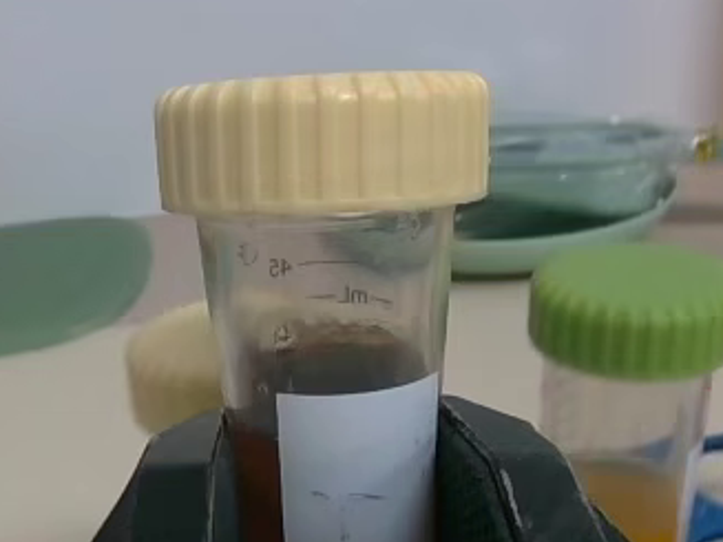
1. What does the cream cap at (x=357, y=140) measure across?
0.012m
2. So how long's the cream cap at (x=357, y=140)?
0.031m
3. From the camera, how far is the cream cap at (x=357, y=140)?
0.075m
